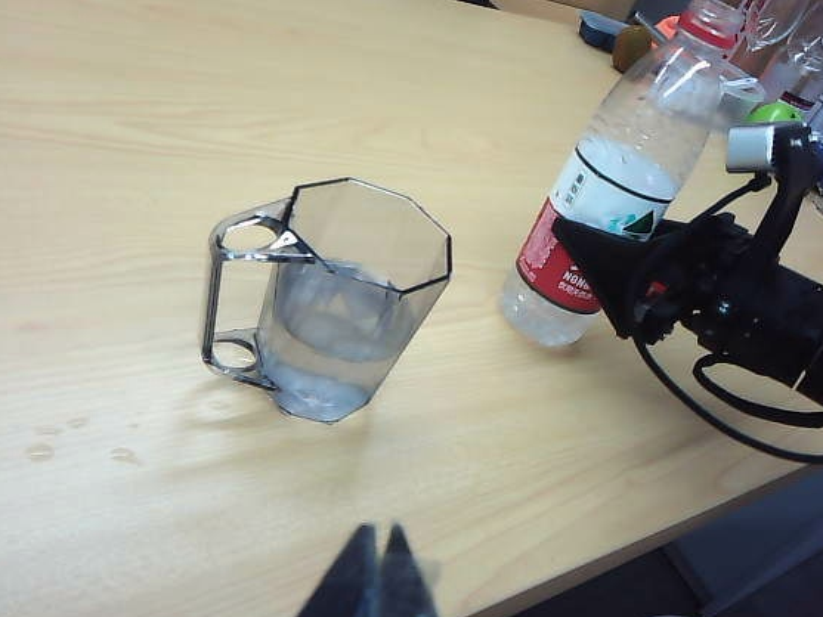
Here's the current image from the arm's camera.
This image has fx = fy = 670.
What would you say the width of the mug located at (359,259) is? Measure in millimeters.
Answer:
The mug located at (359,259): about 98 millimeters.
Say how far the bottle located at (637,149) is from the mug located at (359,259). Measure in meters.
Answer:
That's roughly 0.170 meters.
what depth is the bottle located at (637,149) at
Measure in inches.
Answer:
15.0 inches, roughly.
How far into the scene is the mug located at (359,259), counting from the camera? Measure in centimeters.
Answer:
The depth is 34.4 centimeters.
